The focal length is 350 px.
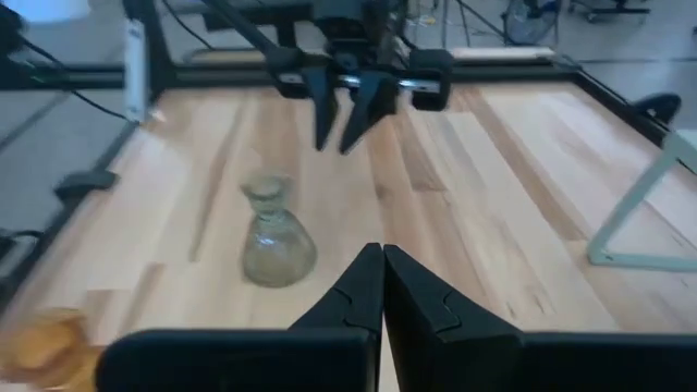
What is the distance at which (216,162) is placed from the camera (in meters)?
0.441

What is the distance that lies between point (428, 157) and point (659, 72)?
3727 millimetres

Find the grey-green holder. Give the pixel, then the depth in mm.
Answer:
(634, 196), 281 mm

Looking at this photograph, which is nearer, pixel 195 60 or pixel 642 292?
pixel 642 292

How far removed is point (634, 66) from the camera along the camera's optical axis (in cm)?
310.2

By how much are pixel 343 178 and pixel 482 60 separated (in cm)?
44.4

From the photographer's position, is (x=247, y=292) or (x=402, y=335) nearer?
(x=402, y=335)

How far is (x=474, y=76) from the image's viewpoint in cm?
63.9

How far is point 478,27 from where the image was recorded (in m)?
3.518

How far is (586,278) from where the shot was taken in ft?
1.050

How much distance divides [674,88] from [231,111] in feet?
11.757

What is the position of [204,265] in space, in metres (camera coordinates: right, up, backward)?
(-0.132, -0.060, -0.322)

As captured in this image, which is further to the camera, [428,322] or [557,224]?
[557,224]

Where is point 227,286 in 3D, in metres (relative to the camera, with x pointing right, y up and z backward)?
(-0.105, -0.075, -0.305)

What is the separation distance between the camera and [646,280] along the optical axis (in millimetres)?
319

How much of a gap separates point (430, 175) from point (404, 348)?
0.368 meters

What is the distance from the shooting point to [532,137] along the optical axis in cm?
50.1

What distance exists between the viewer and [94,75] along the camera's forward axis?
59.2 centimetres
